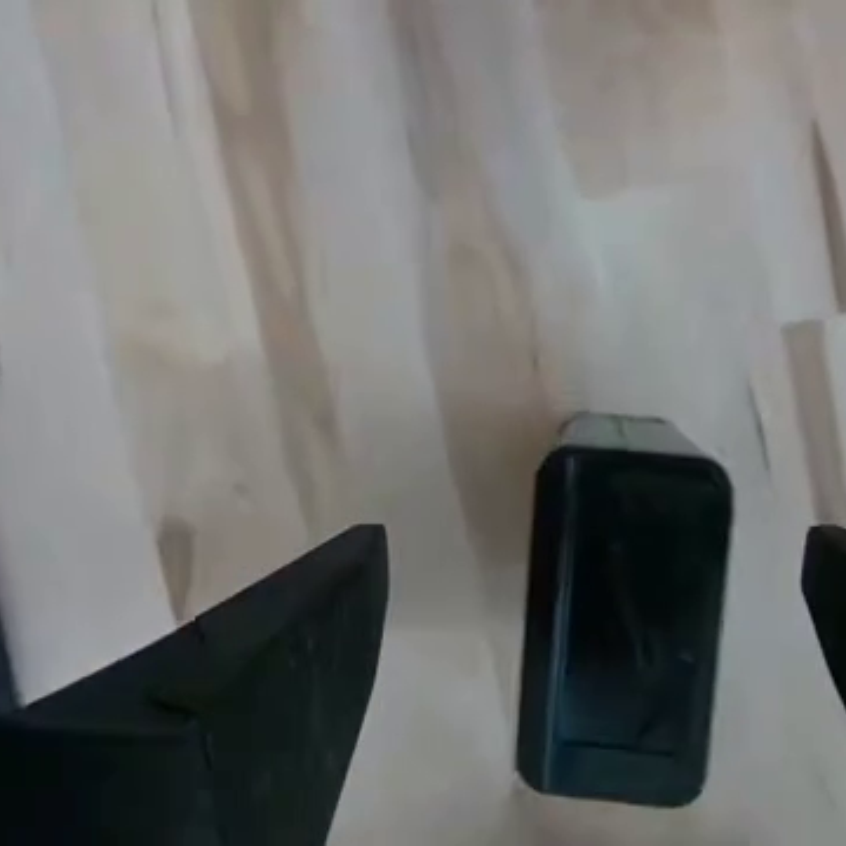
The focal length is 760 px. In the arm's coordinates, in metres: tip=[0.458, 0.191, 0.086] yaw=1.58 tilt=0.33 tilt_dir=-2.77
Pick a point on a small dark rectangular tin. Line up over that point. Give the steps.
Small dark rectangular tin: at (626, 605)
Going straight down, the gripper lands at: (606, 544)
Gap right in the picture ~ 0.003 m
Gap up in the picture ~ -0.010 m
Picture right, in the arm's axes = (cos(yaw), sin(yaw)) = (cos(1.58), sin(1.58)) = (-0.009, 1.000)
Picture up, in the arm's axes = (-sin(yaw), cos(yaw)) = (-1.000, -0.009)
Move = gap right * picture right + gap up * picture up = 0.003 * (-0.009, 1.000) + (-0.010) * (-1.000, -0.009) = (0.010, 0.003) m
Target = tip + move = (0.458, 0.191) + (0.010, 0.003) = (0.468, 0.194) m
Distance to move = sqrt(0.010**2 + 0.003**2) = 0.010 m
Lined up to begin with (within 0.02 m)? 0.010 < 0.02, so yes
